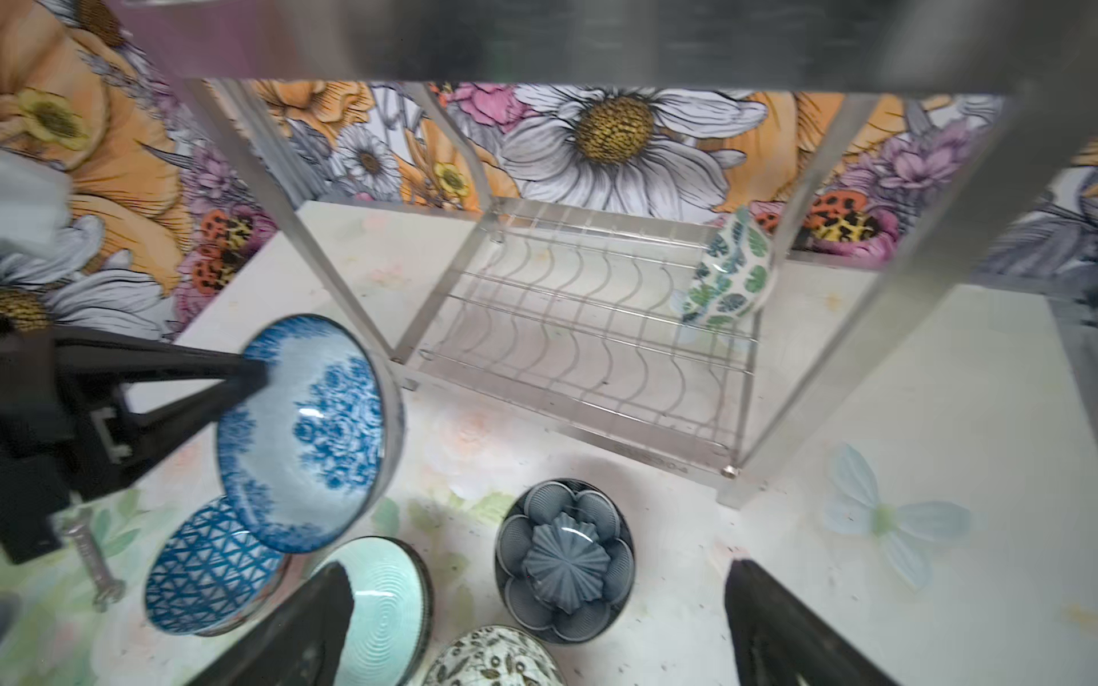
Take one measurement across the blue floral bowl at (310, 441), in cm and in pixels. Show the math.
Physical size ≈ 12.1 cm
Opposite edges: (271, 547), (346, 331)
Apparent size = sqrt((346 - 271)^2 + (547 - 331)^2) = 229 px
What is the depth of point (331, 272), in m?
0.34
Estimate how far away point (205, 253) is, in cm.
66.5
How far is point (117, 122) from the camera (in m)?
0.54
